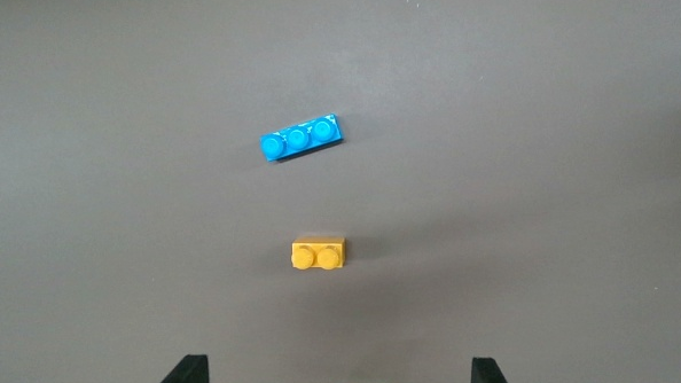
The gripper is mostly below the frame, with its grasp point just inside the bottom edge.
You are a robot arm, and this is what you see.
Could you work out how far sideways the hand must move to line up with the blue three-stud brick at pixel 300,138 in meters?

Best guess: 0.072 metres left.

In which lateral direction, left or right, does the yellow block at pixel 319,253 sit relative to the gripper?

The yellow block at pixel 319,253? left.

With 0.2 metres more along my pointing direction, would I still be short of the blue three-stud brick at pixel 300,138? True or false?

True.

